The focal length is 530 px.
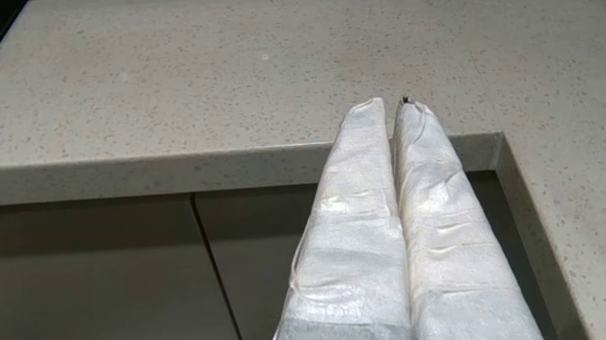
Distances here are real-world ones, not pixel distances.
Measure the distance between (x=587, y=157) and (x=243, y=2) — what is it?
318 mm

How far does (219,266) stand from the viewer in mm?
451

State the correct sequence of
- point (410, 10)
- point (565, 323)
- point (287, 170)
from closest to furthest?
1. point (565, 323)
2. point (287, 170)
3. point (410, 10)

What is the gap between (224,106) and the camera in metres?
0.381

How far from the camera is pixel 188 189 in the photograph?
0.369 metres

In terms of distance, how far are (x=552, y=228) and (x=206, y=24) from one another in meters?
0.322

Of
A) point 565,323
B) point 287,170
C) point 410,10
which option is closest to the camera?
point 565,323

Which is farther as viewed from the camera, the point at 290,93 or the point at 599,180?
the point at 290,93

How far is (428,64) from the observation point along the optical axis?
1.297 feet

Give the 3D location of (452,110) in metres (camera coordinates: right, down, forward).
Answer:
(0.105, -0.042, 0.359)

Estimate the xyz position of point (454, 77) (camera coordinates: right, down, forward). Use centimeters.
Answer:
(11.3, -6.9, 38.2)

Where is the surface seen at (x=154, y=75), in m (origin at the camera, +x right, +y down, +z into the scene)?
(-0.115, -0.075, 0.413)

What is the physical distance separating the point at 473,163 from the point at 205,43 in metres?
0.237

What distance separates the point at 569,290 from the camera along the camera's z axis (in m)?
0.266

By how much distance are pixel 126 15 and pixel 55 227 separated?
196mm

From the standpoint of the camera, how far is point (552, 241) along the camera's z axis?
284 millimetres

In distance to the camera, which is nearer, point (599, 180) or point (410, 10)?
point (599, 180)

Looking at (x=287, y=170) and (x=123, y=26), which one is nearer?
(x=287, y=170)

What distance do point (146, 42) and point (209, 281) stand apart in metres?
0.212

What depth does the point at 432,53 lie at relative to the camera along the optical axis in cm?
40.4

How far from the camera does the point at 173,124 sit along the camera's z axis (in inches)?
14.68

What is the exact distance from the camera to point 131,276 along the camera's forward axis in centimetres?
46.3

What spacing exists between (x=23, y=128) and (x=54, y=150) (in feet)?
0.132
